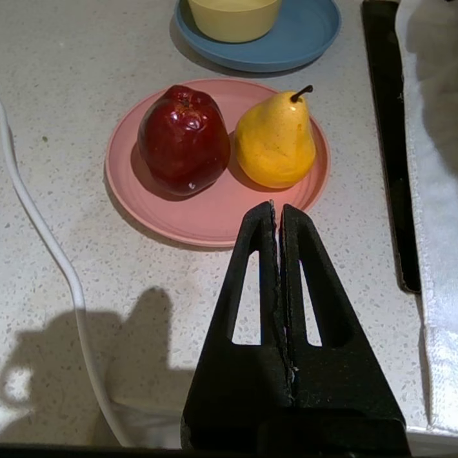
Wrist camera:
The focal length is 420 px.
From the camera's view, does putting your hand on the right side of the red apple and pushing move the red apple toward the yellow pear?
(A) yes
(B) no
(B)
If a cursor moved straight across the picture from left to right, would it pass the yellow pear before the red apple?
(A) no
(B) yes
(A)
